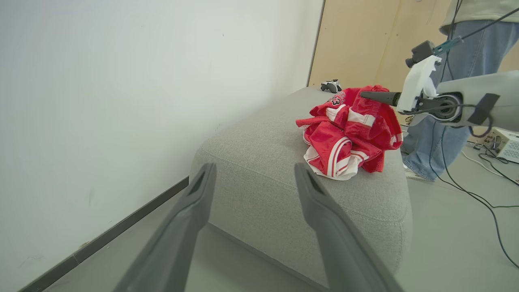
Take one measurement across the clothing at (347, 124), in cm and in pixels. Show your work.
Real size ≈ 19.2 cm
Endpoints: (340, 91), (358, 167)
Size in pixels = √((358 − 340)² + (167 − 91)²) = 78 px
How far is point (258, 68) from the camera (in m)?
1.183
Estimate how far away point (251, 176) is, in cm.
49.6
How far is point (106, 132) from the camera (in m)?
0.574
